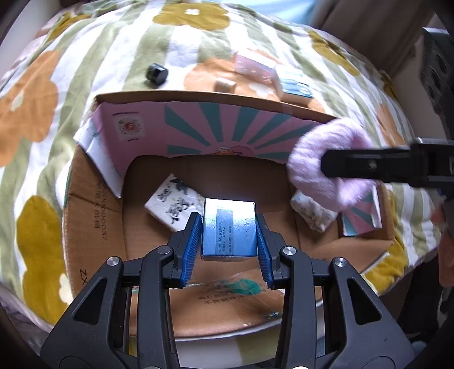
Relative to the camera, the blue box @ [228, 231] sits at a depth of 11cm.
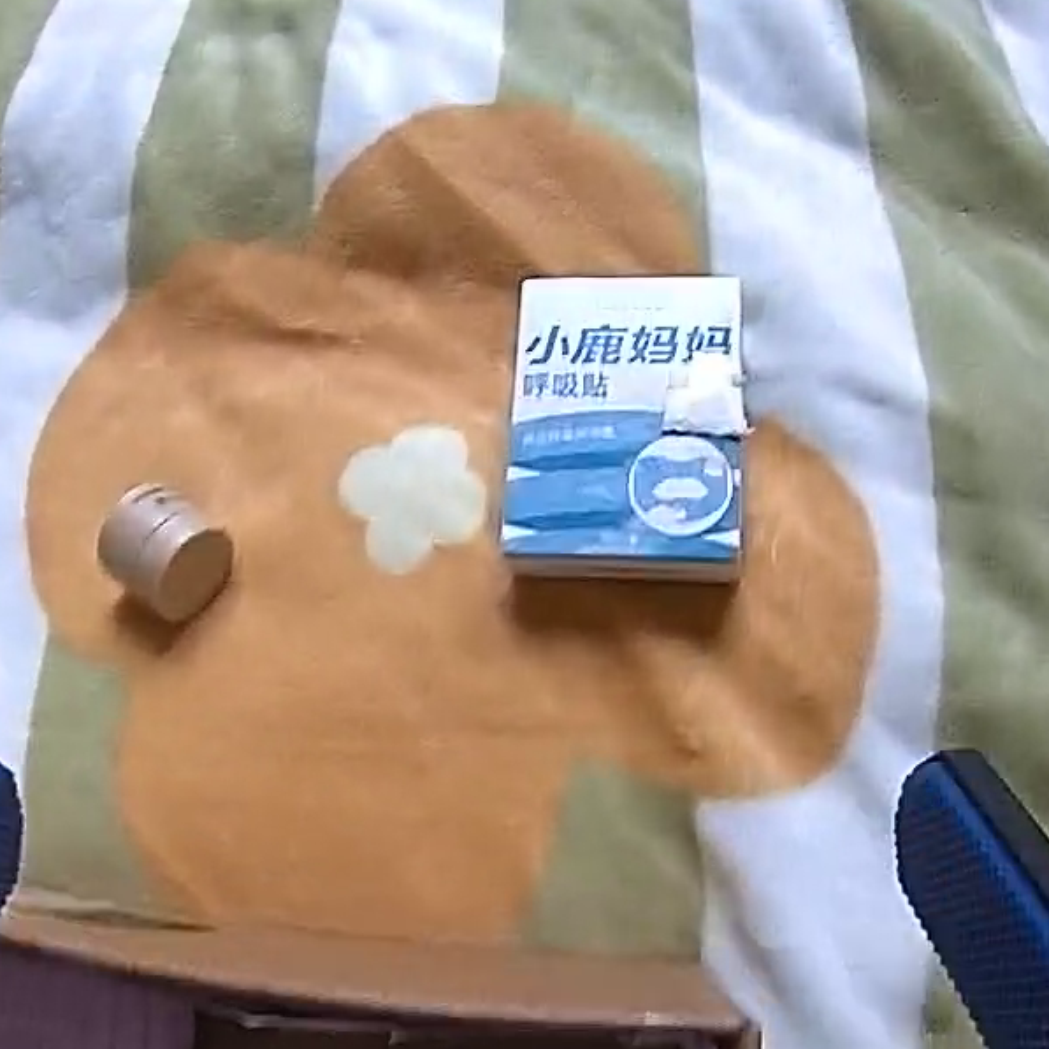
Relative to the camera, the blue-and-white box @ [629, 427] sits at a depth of 29cm.
